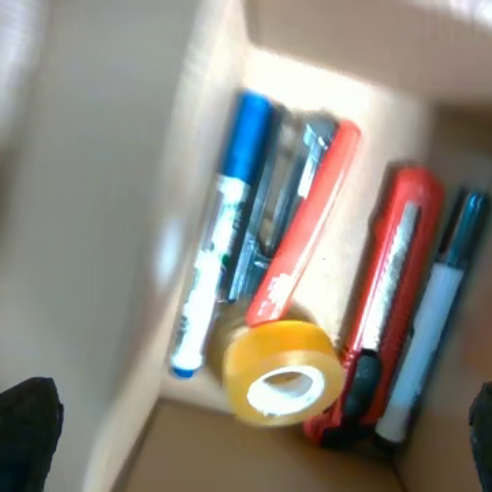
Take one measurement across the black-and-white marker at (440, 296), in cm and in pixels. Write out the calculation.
Real size ≈ 13.4 cm
Edges: (389, 443), (478, 190)
Size in pixels = √((478 - 389)² + (443 - 190)²) = 268 px
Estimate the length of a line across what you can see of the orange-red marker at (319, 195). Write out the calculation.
Real size ≈ 10.1 cm
Edges: (263, 323), (352, 123)
Size in pixels = √((352 - 263)² + (323 - 123)²) = 219 px
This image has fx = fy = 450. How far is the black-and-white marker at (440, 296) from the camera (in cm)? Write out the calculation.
Depth = focal length · real size / size in pixels = 450 · 13.4 / 268 = 22.5 cm
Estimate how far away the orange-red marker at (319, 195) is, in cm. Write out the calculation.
Depth = focal length · real size / size in pixels = 450 · 10.1 / 219 = 20.8 cm
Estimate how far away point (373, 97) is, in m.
0.201
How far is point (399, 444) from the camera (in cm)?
23.1
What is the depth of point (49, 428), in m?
0.097
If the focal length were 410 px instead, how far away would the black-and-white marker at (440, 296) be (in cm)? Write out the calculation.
Depth = focal length · real size / size in pixels = 410 · 13.4 / 268 = 20.5 cm
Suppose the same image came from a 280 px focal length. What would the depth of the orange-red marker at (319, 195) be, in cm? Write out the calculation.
Depth = focal length · real size / size in pixels = 280 · 10.1 / 219 = 12.9 cm
